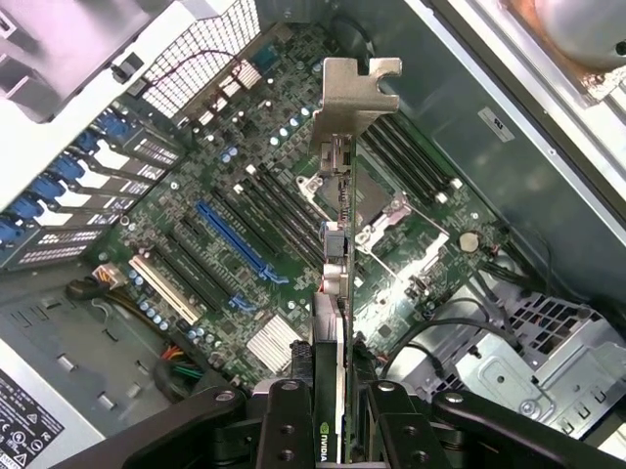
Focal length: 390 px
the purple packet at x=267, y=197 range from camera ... Not in frame.
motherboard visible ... Yes.
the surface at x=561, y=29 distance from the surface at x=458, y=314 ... 0.302 m.
